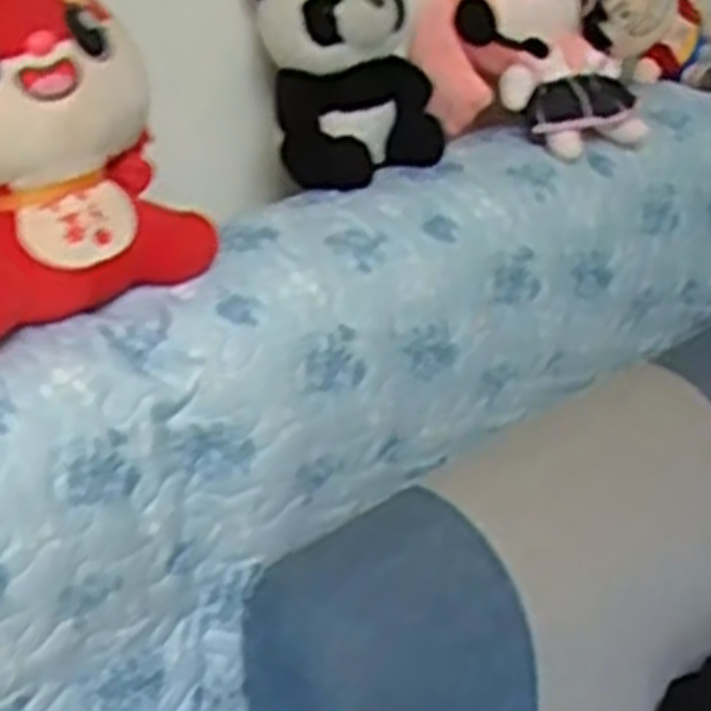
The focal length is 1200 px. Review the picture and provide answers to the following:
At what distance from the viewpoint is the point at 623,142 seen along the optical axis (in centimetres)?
112.0

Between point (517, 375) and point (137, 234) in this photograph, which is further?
point (517, 375)

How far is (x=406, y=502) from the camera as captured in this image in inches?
37.44

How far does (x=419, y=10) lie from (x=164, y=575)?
1.891 ft

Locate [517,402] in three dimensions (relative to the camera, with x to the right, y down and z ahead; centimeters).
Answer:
(14.9, 4.4, 110.9)

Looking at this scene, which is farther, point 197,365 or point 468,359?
point 468,359

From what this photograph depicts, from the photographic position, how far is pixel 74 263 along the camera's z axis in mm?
811

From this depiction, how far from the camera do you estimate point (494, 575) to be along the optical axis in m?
0.936

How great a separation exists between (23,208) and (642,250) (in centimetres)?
59.6

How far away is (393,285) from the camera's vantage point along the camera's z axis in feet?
3.105

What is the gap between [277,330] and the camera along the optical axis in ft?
2.884

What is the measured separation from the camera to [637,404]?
1195 millimetres

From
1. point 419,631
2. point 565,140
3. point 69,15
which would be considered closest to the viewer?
point 69,15

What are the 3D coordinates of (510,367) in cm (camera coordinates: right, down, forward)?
(13.7, 1.1, 106.2)

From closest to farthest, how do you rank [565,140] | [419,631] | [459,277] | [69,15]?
[69,15]
[419,631]
[459,277]
[565,140]

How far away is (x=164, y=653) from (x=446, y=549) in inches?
9.06

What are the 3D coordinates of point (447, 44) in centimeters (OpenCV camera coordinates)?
(8.6, -28.8, 113.2)

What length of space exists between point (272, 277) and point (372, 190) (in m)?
0.159

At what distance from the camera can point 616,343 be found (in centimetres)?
117.0

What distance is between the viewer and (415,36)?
44.46 inches

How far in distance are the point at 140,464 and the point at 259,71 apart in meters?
0.392

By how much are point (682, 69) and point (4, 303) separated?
2.679ft

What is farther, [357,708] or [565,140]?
[565,140]
